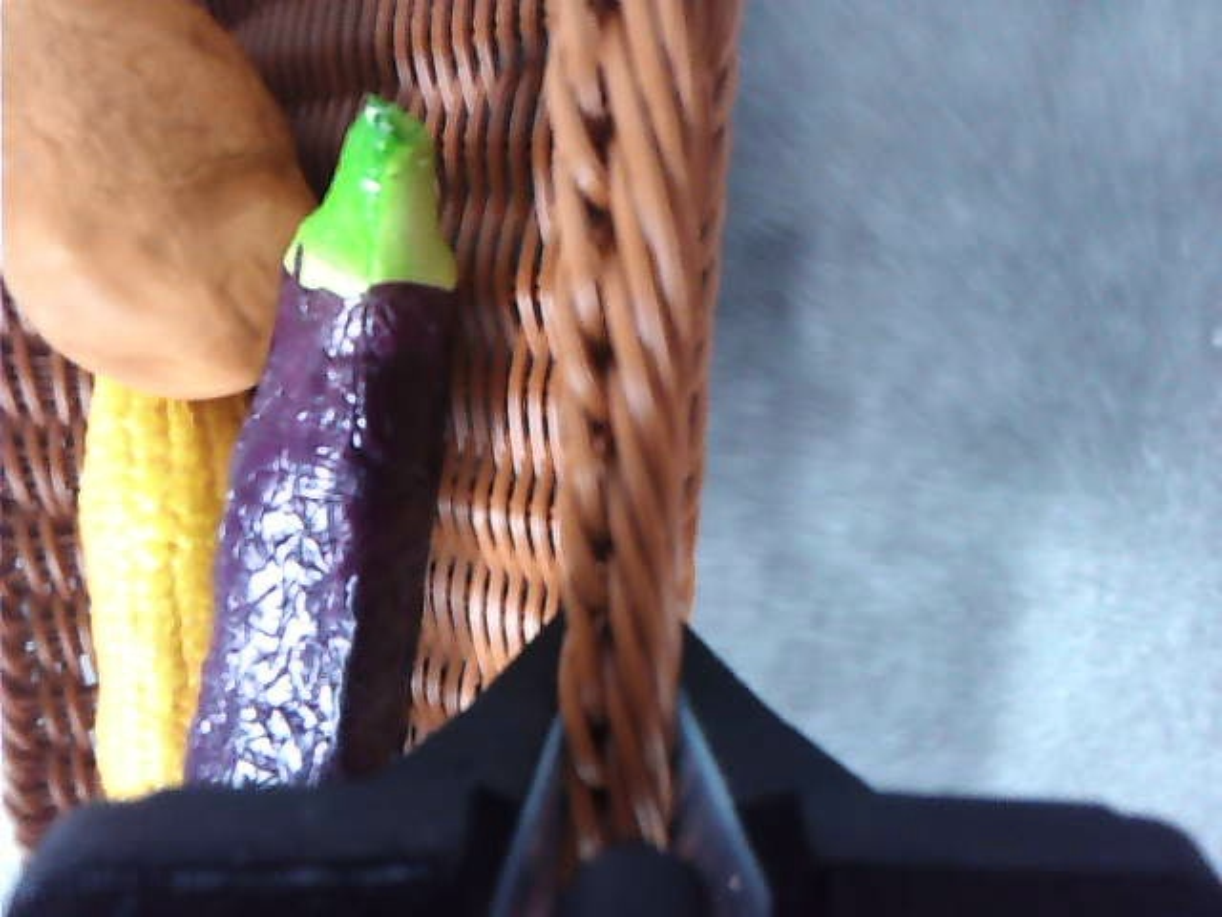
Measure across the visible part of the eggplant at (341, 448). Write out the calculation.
Actual span ~ 3.3 cm
Opposite edges: (240, 433), (440, 463)
Apparent span = sqrt((440 - 240)**2 + (463 - 433)**2) = 202 px
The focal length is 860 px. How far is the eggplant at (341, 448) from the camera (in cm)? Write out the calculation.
Depth = focal length * actual span / apparent span = 860 * 3.3 / 202 = 14.0 cm
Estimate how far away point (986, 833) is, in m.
0.056
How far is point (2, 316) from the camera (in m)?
0.200
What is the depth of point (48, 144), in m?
0.143
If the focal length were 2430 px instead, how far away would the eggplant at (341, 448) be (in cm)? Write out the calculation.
Depth = focal length * actual span / apparent span = 2430 * 3.3 / 202 = 39.7 cm
